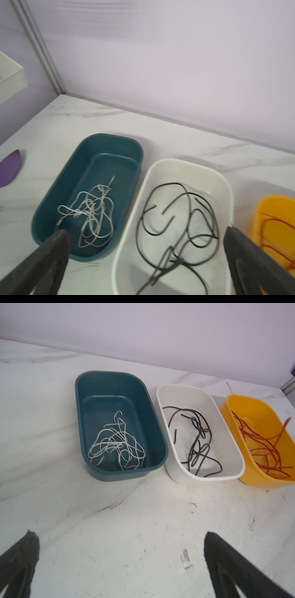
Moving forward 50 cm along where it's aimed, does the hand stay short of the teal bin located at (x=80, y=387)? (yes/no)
no

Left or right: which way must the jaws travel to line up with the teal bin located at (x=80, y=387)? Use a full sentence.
For alignment with the teal bin located at (x=80, y=387), the direction of travel is left.

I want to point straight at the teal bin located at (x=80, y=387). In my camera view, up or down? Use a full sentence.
For the jaws to point directly at the teal bin located at (x=80, y=387), the camera frame direction is up.

